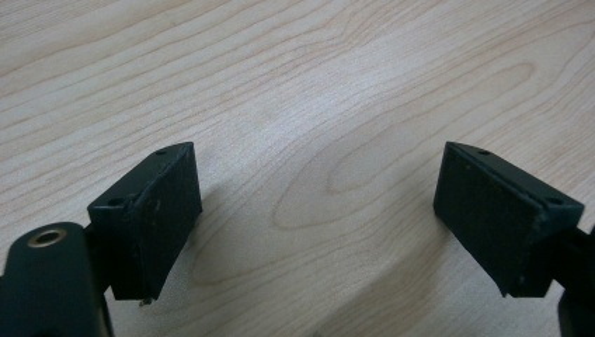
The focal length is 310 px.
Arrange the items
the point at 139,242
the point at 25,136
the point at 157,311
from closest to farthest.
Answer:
the point at 139,242 → the point at 157,311 → the point at 25,136

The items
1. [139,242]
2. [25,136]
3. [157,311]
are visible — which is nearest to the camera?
[139,242]

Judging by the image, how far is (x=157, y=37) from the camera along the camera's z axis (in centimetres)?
13.2

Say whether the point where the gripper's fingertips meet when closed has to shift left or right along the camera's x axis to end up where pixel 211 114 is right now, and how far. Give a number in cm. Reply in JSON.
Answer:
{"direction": "left", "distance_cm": 3.8}

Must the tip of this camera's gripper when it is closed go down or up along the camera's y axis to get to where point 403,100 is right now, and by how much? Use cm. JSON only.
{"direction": "up", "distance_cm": 2.2}

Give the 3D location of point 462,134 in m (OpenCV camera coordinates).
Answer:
(0.062, -0.013, 0.114)

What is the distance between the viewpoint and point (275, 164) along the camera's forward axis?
10.8 cm

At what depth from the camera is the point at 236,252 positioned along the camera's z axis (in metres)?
0.096

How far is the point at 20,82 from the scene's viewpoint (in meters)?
0.121

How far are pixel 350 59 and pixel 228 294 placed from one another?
0.332 feet

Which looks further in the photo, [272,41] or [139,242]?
[272,41]

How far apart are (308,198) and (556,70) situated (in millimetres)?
120

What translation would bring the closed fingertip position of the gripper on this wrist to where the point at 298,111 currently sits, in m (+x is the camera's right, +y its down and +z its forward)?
(-0.005, -0.017, 0.010)

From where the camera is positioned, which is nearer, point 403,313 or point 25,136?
point 403,313

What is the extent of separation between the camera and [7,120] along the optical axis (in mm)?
114

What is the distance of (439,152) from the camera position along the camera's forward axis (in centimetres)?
11.1

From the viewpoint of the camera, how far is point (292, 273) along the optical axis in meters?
0.093

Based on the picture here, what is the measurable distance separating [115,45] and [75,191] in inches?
2.62

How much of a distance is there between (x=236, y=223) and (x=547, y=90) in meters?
0.134

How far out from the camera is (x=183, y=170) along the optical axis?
0.082 meters

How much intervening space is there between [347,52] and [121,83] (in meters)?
0.094

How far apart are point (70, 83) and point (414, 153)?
13.7cm

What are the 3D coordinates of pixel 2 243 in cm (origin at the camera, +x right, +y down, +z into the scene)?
(-9.4, 2.4, 9.6)

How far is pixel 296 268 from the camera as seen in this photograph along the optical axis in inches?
3.69

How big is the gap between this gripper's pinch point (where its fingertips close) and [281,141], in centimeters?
1.3

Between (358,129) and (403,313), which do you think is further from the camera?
(358,129)

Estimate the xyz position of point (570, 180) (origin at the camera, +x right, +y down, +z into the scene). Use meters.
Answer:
(0.096, 0.004, 0.107)
